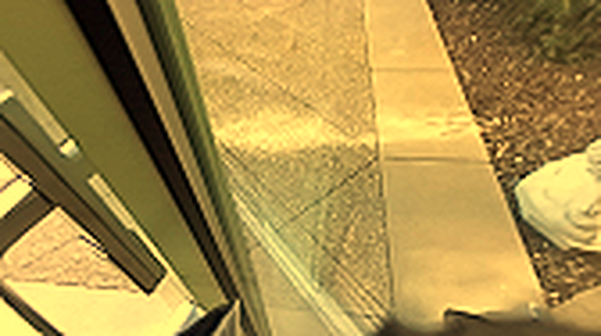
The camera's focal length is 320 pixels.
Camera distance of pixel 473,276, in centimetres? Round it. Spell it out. One hundred six centimetres.
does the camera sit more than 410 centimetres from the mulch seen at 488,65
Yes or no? No.
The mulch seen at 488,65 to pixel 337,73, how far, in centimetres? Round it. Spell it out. Eighty-three centimetres.
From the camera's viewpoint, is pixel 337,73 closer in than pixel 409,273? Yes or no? No.
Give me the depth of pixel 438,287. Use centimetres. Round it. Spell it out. One hundred two centimetres.
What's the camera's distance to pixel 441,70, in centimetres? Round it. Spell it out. One hundred seventy-six centimetres.
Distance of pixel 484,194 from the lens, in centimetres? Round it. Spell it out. One hundred forty-three centimetres.
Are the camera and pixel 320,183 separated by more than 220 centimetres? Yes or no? No.
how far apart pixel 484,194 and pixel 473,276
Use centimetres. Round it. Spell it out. Fifty-one centimetres.
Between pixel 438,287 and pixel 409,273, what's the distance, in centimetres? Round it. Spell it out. Nine centimetres.
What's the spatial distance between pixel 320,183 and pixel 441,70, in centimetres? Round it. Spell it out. One hundred four centimetres.
